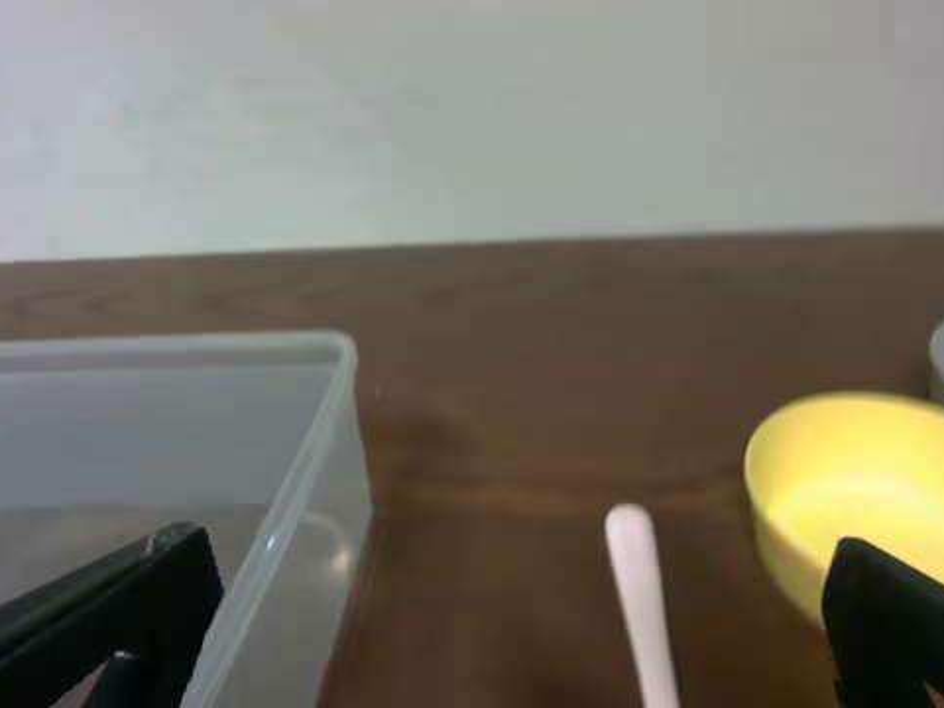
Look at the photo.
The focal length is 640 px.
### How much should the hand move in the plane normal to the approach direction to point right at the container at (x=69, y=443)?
9.5 in to the left, then 4.6 in down

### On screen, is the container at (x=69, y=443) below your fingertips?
no

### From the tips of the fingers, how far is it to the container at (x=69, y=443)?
13.6 in

